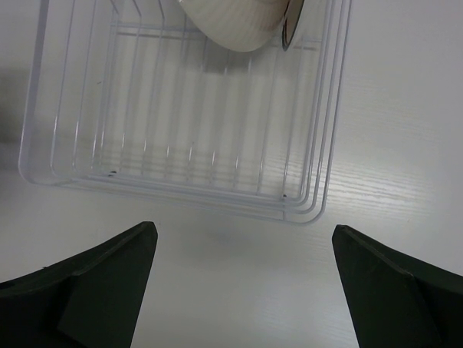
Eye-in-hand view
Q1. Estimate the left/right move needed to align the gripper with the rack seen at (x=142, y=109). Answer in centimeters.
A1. 13.7 to the left

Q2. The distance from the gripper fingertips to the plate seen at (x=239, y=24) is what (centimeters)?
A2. 22.5

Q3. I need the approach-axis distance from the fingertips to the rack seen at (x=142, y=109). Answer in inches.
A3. 10.5

